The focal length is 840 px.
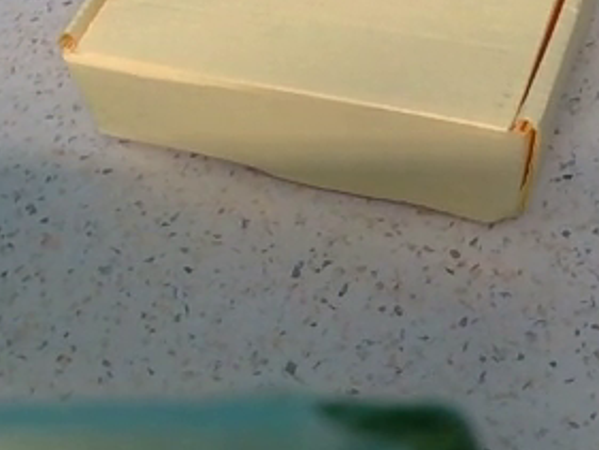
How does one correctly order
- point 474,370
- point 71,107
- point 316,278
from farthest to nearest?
point 71,107
point 316,278
point 474,370

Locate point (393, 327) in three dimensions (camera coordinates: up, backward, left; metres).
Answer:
(-0.030, -0.239, -0.027)

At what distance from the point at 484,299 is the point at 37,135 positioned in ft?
0.561

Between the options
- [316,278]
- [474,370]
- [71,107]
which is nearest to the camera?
[474,370]

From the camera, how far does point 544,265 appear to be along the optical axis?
0.239m

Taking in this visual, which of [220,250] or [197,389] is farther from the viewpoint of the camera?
[220,250]

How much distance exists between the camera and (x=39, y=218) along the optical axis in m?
0.286

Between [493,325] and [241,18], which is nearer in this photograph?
[493,325]

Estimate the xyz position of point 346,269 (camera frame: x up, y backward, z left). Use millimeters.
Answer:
(-14, -252, -14)

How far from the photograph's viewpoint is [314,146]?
0.826 feet

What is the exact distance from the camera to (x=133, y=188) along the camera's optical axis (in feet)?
0.934

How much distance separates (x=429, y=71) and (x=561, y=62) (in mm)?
36

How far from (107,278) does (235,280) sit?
1.66 inches

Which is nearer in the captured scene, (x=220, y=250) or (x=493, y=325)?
(x=493, y=325)

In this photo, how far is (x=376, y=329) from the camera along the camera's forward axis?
0.240 m

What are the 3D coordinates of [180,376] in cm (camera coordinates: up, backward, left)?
(-4.4, -24.4, 3.5)

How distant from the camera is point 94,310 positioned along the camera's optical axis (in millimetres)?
262

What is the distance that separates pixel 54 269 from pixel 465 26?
149 mm

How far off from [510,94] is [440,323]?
6.6cm

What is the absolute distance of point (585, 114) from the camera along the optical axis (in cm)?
26.4

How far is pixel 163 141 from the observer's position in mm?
282

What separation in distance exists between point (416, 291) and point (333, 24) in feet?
0.270

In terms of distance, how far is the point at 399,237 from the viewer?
254mm
